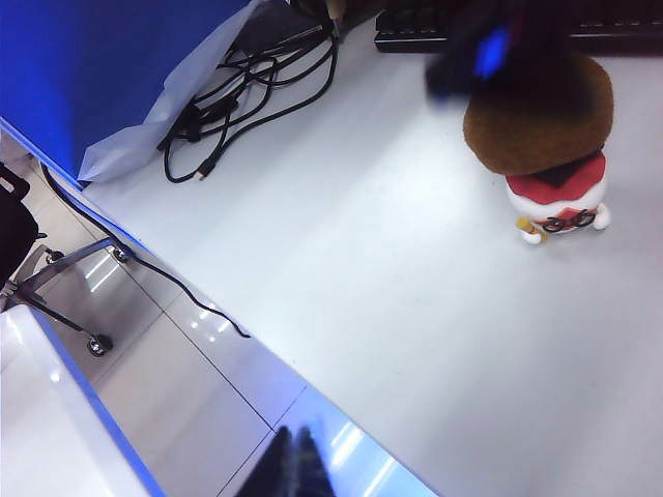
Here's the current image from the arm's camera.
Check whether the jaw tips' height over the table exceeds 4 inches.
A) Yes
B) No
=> A
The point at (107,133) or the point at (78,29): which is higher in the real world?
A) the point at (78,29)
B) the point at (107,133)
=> A
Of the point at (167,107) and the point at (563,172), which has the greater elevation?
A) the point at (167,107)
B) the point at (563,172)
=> B
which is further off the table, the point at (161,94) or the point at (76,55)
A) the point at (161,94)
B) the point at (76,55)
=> B
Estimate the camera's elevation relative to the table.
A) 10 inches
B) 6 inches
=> A
